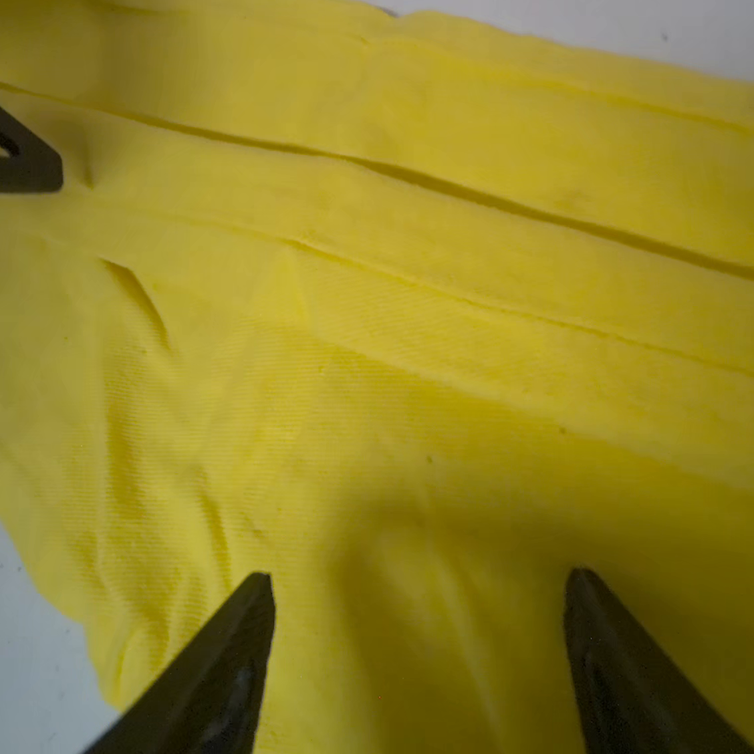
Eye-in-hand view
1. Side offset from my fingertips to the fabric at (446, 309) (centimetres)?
About 0.9 centimetres to the right.
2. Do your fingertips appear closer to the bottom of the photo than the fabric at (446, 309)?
Yes.
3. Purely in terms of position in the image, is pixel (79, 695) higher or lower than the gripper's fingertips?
In the image, pixel (79, 695) appears lower than the gripper's fingertips.
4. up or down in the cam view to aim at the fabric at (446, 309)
Move the hand up.
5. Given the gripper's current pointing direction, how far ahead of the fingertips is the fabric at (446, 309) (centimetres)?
4.8 centimetres forward.
